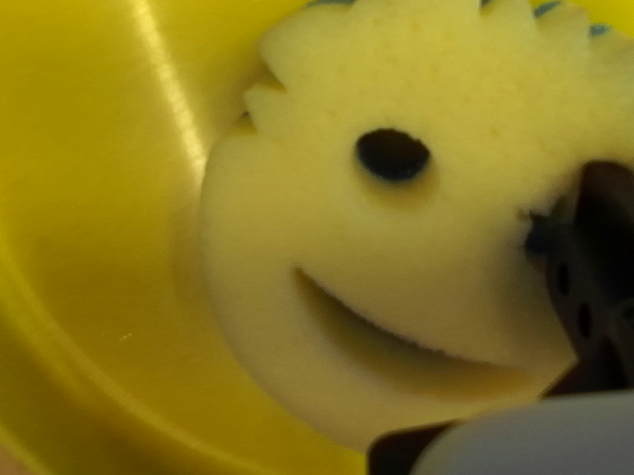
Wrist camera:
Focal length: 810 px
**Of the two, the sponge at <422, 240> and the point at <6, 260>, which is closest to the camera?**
The sponge at <422, 240>, it seems.

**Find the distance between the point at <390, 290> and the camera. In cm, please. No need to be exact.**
Depth: 17 centimetres.

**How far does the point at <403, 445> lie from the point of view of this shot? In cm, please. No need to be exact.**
10 centimetres from the camera.

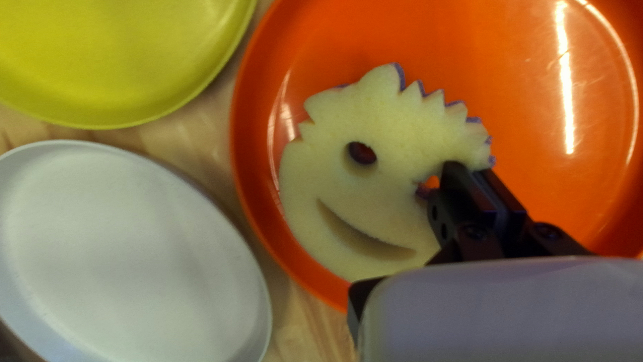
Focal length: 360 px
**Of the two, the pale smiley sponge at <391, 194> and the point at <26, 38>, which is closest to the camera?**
The pale smiley sponge at <391, 194>, it seems.

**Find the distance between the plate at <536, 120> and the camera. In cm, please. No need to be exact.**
Depth: 20 centimetres.

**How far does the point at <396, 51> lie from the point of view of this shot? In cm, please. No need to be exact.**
20 centimetres from the camera.

